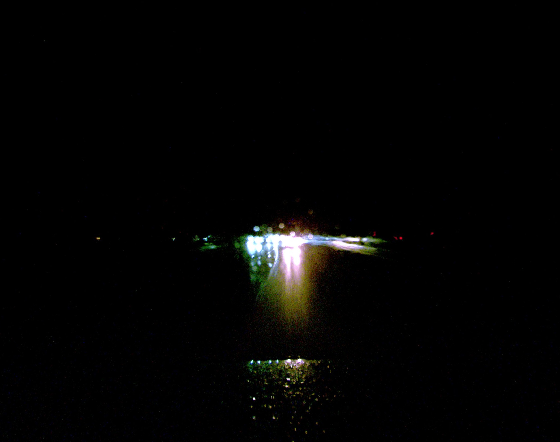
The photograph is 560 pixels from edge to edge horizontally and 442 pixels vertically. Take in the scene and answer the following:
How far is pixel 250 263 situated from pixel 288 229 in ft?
173

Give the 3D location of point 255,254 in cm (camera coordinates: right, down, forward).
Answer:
(-225, 302, 2189)

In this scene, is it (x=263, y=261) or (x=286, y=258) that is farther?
(x=286, y=258)

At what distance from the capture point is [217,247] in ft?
115

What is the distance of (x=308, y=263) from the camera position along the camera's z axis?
513 inches

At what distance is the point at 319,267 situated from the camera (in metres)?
11.4

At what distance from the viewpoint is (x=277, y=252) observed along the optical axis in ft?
75.8

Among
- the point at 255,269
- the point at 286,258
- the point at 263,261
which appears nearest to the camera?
the point at 255,269

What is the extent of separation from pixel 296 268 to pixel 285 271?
0.86 metres

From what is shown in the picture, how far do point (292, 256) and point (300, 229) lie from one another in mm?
45059

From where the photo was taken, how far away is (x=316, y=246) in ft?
91.4

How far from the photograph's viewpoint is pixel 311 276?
9327mm

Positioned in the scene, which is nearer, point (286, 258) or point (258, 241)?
point (286, 258)

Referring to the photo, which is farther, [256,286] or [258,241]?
[258,241]

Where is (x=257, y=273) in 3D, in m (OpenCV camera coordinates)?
(-1.01, 2.36, 10.83)

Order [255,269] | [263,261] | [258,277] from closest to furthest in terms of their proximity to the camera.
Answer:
[258,277] → [255,269] → [263,261]

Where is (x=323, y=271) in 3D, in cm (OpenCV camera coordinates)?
(191, 219, 1030)

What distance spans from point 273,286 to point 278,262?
6841 millimetres

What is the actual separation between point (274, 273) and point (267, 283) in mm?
2293

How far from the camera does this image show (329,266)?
1149cm

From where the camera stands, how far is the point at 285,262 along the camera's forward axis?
1436 centimetres

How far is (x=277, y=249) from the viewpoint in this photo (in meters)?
27.8

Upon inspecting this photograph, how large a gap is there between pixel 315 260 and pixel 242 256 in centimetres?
804
